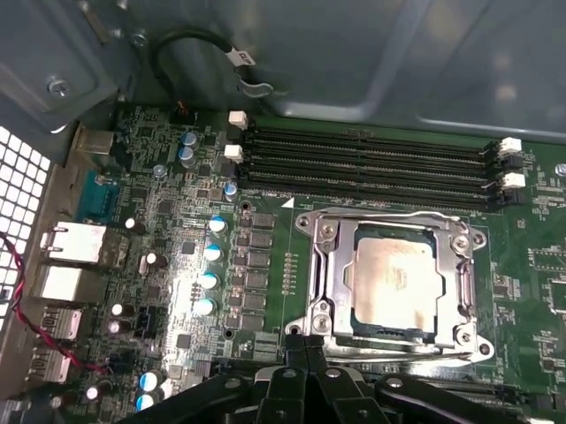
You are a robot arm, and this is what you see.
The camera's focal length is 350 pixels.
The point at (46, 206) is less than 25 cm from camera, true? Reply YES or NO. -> YES
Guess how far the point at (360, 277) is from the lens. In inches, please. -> About 6.8 in from the camera.
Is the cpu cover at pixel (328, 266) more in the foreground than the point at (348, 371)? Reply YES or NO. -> NO
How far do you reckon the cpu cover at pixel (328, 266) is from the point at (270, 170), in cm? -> Around 6.1 cm, point to point.
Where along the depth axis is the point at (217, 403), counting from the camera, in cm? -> That's 9.5 cm.
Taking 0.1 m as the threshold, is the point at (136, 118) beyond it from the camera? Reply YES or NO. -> YES
